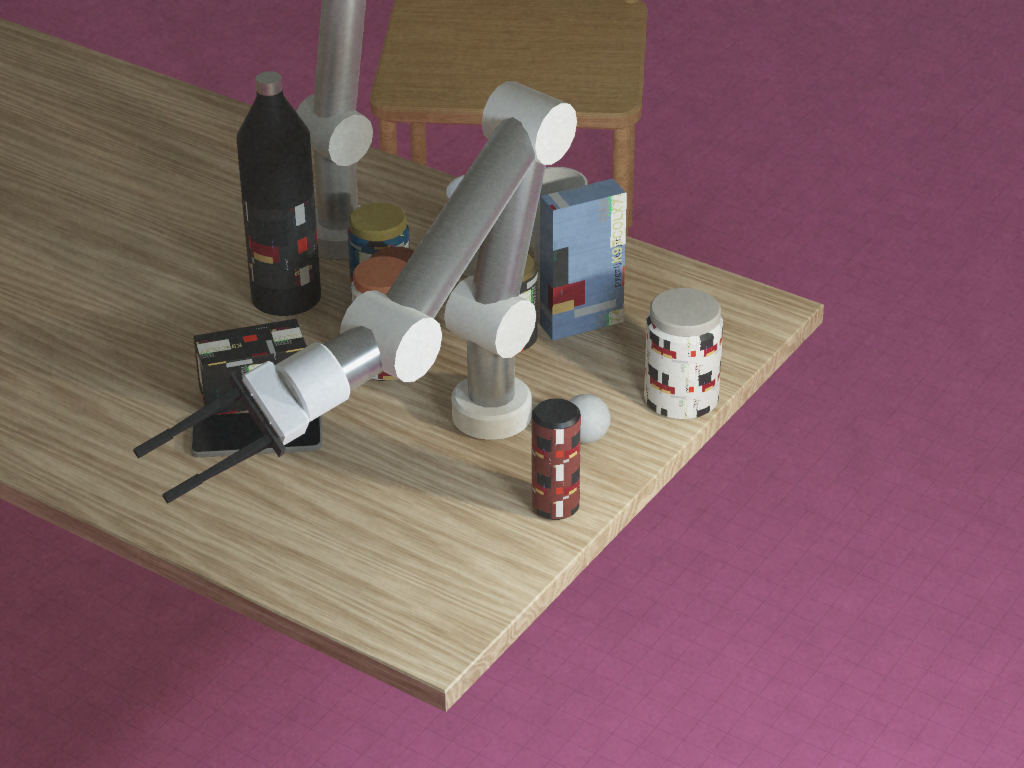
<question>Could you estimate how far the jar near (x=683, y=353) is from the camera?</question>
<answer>257 centimeters</answer>
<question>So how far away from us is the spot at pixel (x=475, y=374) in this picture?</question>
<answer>258 centimeters</answer>
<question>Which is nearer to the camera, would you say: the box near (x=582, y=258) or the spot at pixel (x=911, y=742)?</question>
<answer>The box near (x=582, y=258)</answer>
